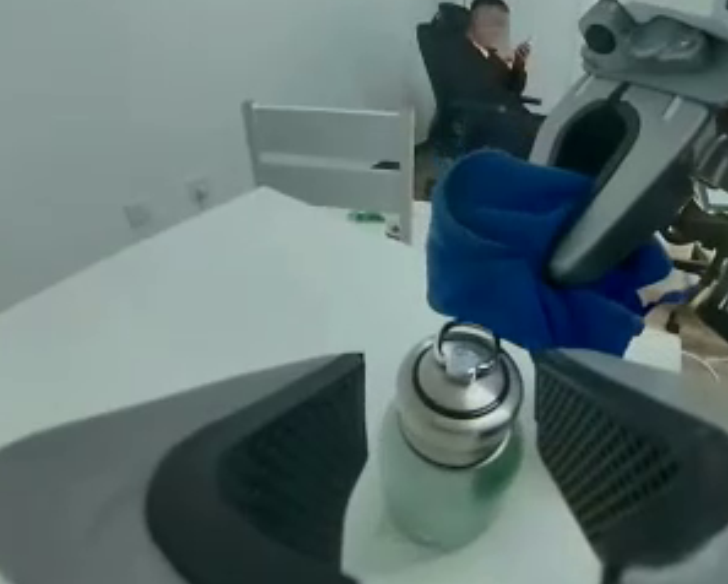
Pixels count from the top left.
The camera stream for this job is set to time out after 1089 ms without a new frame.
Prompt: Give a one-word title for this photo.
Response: Robotics

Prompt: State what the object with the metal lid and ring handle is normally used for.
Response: Holding drinks

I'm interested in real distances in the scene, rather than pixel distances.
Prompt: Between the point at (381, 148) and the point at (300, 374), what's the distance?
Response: I'd say 66.2 centimetres.

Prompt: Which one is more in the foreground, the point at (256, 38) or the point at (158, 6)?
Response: I'd say the point at (158, 6).

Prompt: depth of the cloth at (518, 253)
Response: Its depth is about 15.5 centimetres.

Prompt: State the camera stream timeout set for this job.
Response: The camera stream timeout is set to 1089 ms.

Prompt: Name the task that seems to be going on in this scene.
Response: Wiping a bottle with a cloth

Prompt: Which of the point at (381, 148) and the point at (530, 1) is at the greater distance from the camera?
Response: The point at (530, 1) is farther.

